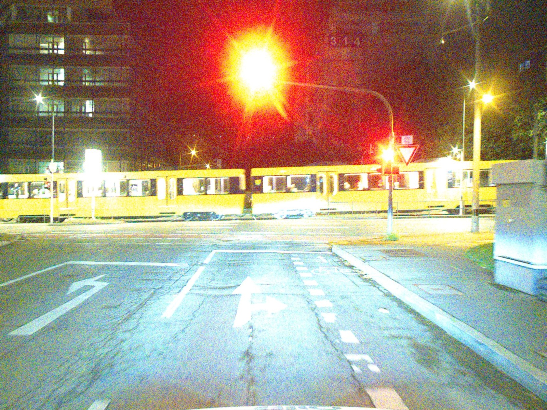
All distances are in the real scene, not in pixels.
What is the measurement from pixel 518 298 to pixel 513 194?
182 centimetres

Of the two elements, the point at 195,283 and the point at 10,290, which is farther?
the point at 195,283

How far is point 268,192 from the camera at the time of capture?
3809 centimetres

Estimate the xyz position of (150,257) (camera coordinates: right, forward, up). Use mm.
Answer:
(-3070, 13716, -1244)

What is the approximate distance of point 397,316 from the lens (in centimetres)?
724

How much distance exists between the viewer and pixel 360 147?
63368mm

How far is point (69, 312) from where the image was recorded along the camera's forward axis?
7.06m

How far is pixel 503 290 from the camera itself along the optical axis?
841cm

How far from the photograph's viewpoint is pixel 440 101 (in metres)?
61.1

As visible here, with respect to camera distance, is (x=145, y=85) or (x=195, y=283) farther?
(x=145, y=85)

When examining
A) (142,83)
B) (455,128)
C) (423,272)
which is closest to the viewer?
(423,272)

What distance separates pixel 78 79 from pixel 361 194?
47.9m

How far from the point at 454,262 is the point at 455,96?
53111mm

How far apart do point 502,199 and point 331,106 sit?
2635 inches

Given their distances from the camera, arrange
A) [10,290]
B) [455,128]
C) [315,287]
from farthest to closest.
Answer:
[455,128] > [315,287] > [10,290]

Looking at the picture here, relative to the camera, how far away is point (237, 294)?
8687 mm

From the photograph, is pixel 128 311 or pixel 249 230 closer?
pixel 128 311

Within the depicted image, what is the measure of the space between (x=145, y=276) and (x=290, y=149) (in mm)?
61016

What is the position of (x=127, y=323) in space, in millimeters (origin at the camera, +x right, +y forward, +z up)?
(-1741, 6552, -1343)

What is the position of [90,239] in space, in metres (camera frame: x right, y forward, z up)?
(-6.67, 20.11, -1.21)

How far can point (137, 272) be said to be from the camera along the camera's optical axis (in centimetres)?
1093

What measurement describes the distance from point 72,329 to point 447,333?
4.25m

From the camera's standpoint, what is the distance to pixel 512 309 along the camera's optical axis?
22.9ft
